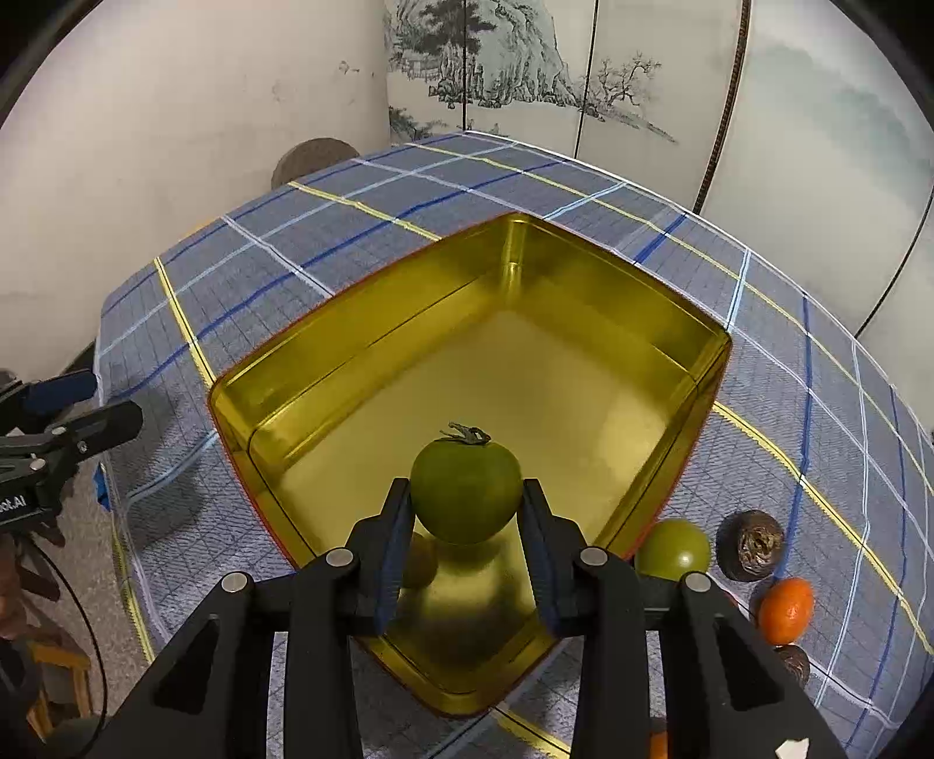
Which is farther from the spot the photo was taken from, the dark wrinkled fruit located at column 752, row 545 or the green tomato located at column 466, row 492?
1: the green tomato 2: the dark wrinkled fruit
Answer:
2
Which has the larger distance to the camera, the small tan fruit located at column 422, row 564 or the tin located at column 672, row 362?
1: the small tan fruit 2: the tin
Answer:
2
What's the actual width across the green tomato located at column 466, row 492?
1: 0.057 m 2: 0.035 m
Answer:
2
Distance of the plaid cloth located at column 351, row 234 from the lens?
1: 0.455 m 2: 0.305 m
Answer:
2
